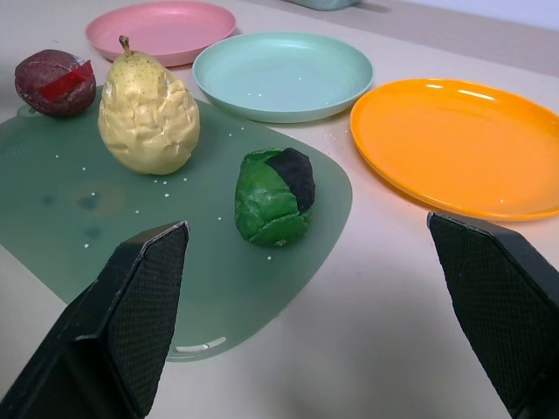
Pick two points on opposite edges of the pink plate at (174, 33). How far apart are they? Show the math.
Physical size ≈ 18.6 cm
Edges: (87, 37), (232, 31)
Apparent size = √((232 − 87)² + (37 − 31)²) = 145 px
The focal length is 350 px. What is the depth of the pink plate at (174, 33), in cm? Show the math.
Distance from the camera = focal length × physical size / apparent size = 350 × 18.6 / 145 = 44.9 cm
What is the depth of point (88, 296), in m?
0.062
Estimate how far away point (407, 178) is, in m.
0.270
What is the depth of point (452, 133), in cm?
31.5
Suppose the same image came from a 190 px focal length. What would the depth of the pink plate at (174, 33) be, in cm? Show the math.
Distance from the camera = focal length × physical size / apparent size = 190 × 18.6 / 145 = 24.4 cm
